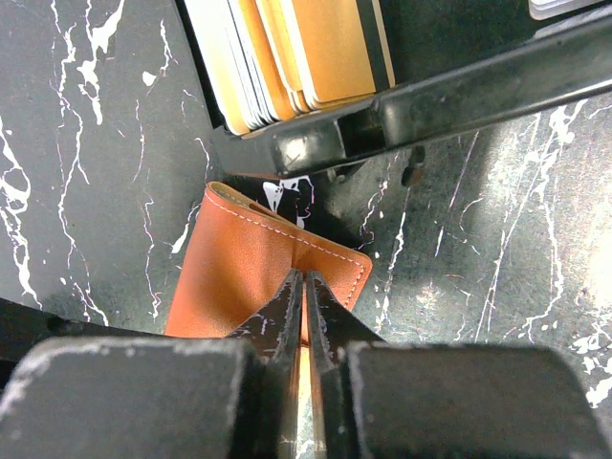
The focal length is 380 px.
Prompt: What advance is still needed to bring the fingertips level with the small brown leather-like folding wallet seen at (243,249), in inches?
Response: 0.5 in

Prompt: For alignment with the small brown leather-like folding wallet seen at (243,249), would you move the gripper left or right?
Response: left

